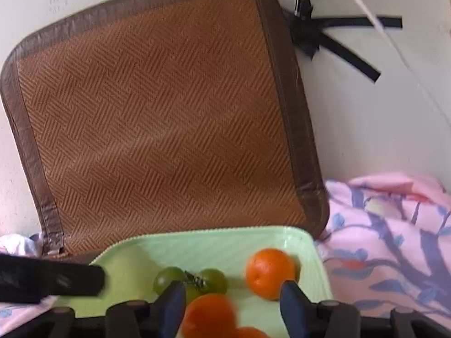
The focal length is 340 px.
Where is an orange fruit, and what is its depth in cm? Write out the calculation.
Position in the image: (270, 266)
Endpoints: (252, 291), (286, 253)
Apparent size = sqrt((286 - 252)^2 + (291 - 253)^2) = 51 px
True size ≈ 3.9 cm
Distance from the camera = focal length * true size / apparent size = 340 * 3.9 / 51 = 26.0 cm
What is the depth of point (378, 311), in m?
0.226
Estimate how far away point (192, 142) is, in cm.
39.4
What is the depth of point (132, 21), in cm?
35.0
